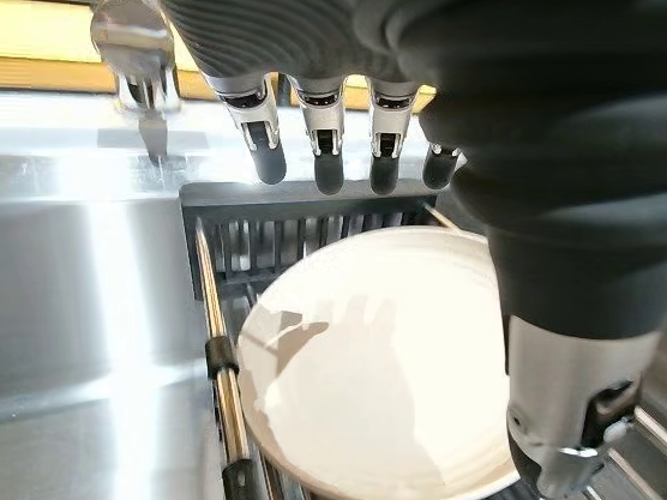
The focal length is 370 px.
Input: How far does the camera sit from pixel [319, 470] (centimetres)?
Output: 18.1 cm
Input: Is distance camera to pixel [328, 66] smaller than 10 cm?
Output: yes
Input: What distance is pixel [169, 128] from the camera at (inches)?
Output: 12.7 in
